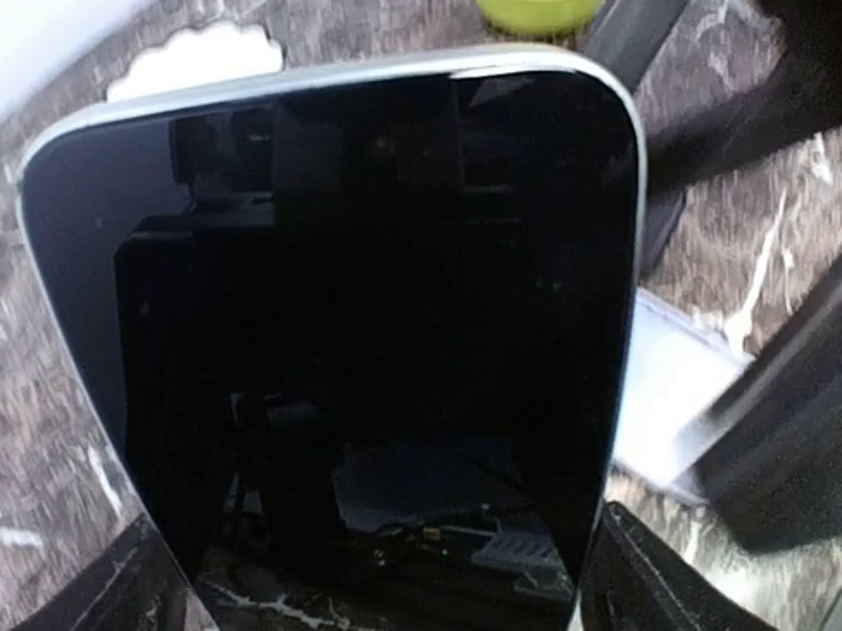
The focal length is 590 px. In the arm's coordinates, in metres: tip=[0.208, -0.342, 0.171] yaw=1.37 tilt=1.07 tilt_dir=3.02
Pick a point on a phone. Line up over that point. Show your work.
Phone: pixel (340, 287)
Where the gripper would land: (384, 543)
Offset right in the picture ≈ 0.004 m
Offset up in the picture ≈ 0.020 m
Picture right, in the arm's axes = (cos(yaw), sin(yaw)) = (cos(1.37), sin(1.37)) = (0.199, 0.980)
Picture up, in the arm's axes = (-sin(yaw), cos(yaw)) = (-0.980, 0.199)
Move = offset right * picture right + offset up * picture up = 0.004 * (0.199, 0.980) + 0.020 * (-0.980, 0.199) = (-0.019, 0.008) m
New position = tip + move = (0.208, -0.342) + (-0.019, 0.008) = (0.189, -0.334) m
Distance to move = sqrt((-0.019)^2 + 0.008^2) = 0.021 m
Already lined up (within 0.02 m)? 0.021 >= 0.02, so no
